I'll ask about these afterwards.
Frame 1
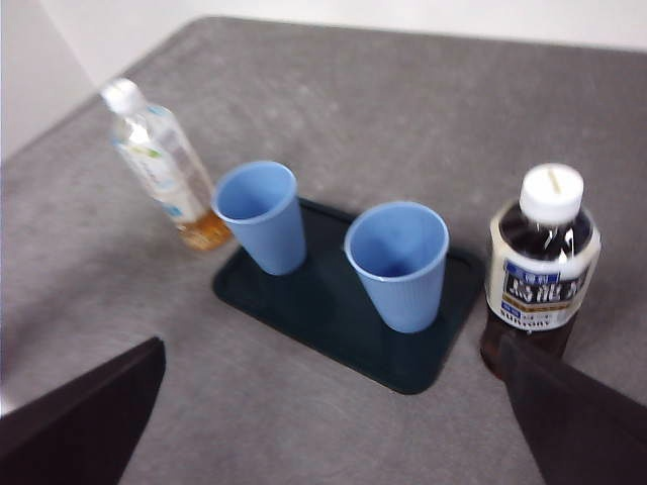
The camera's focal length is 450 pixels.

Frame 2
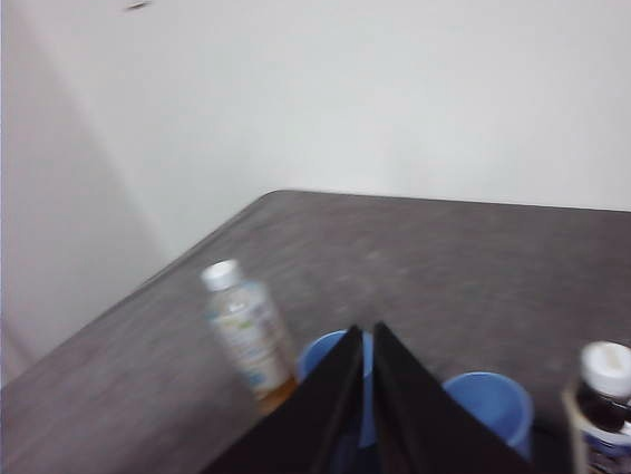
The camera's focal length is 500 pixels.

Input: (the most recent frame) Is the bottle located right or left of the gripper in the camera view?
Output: right
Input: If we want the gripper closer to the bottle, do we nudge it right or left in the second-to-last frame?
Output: left
